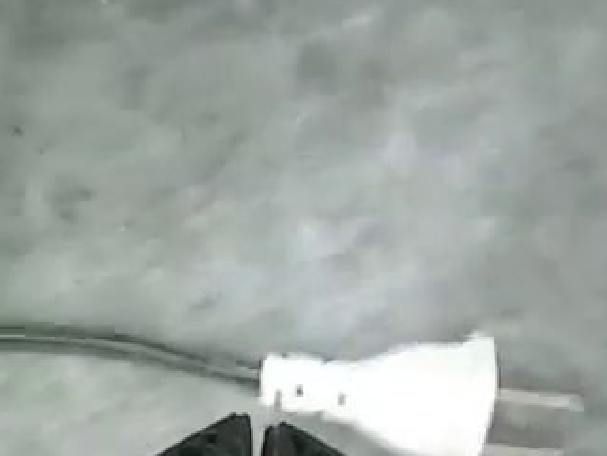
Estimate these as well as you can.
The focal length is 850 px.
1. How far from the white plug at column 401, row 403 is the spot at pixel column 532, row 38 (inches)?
About 2.6 inches.
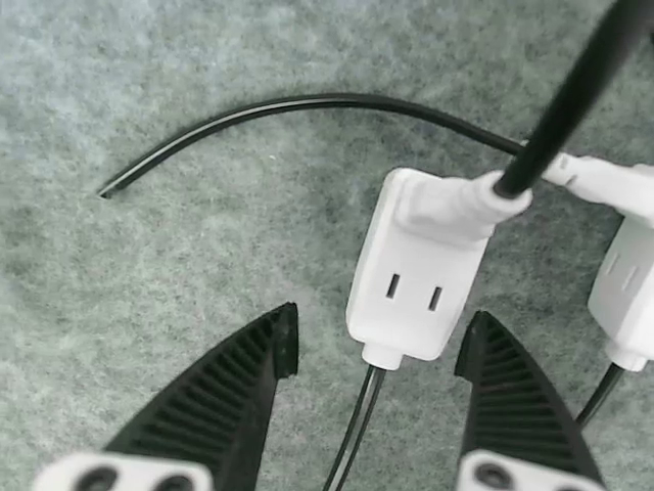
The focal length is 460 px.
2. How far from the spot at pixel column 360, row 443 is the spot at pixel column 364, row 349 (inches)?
About 1.3 inches.
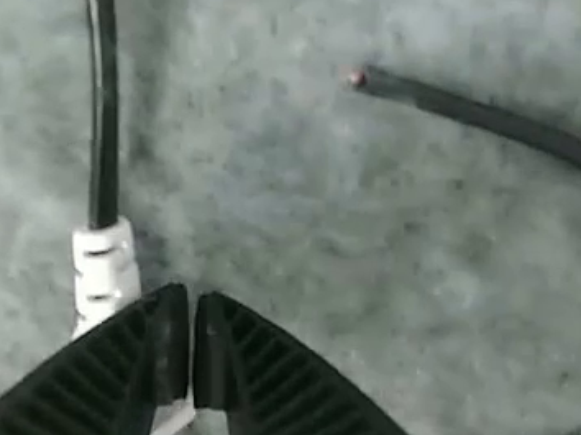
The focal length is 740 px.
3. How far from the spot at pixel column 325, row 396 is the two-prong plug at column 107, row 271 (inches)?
About 1.6 inches.
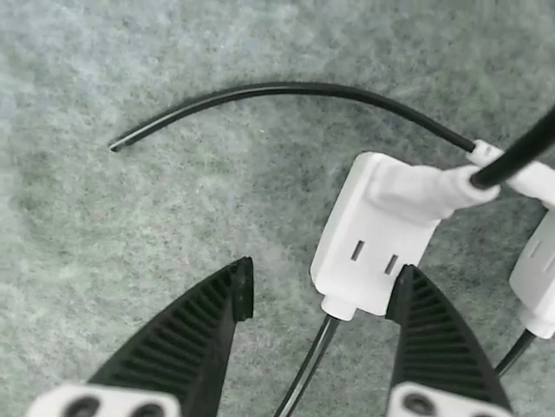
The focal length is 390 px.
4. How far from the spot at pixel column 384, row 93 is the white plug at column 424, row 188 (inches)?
About 1.9 inches.
